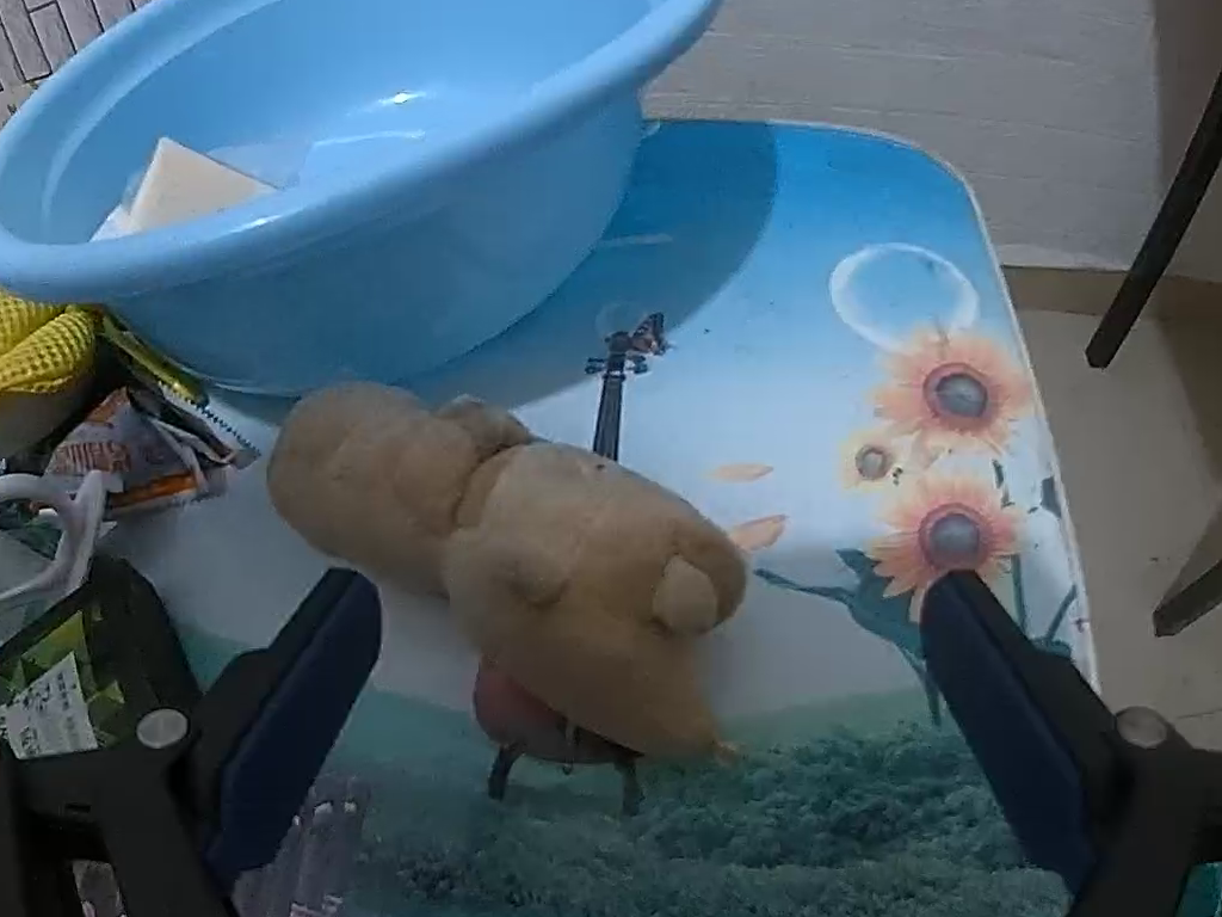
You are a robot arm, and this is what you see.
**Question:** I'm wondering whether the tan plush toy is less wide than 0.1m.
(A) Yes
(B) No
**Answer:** A

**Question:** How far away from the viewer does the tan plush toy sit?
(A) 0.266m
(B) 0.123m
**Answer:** B

